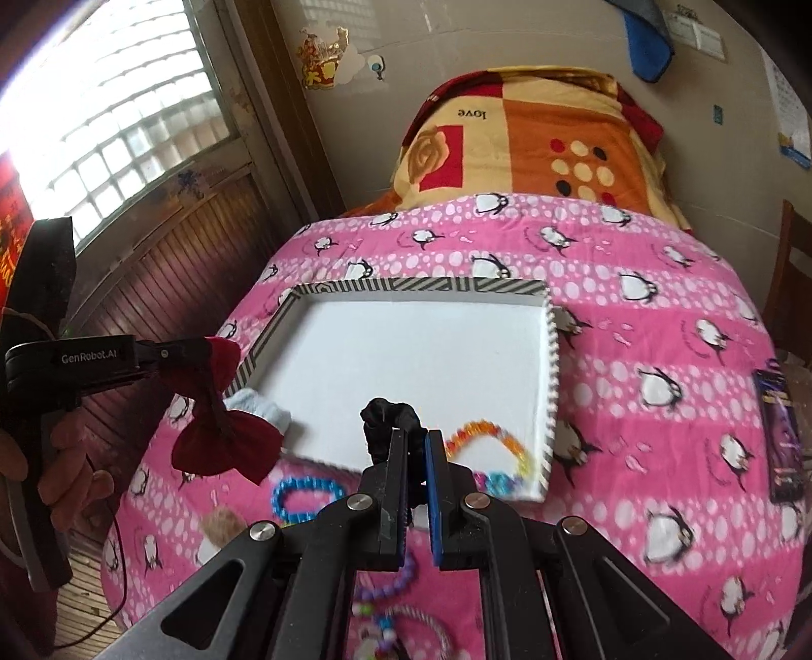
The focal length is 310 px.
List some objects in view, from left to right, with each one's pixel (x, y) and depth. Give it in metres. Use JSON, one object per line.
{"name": "light blue cloth", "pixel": [247, 400], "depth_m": 0.294}
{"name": "beaded bracelet", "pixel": [332, 487], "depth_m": 0.246}
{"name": "beaded bracelet", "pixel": [406, 575], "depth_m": 0.188}
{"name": "white tray", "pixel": [459, 351], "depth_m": 0.314}
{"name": "beaded bracelet", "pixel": [497, 484], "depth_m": 0.220}
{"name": "orange patterned blanket", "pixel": [550, 131], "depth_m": 0.405}

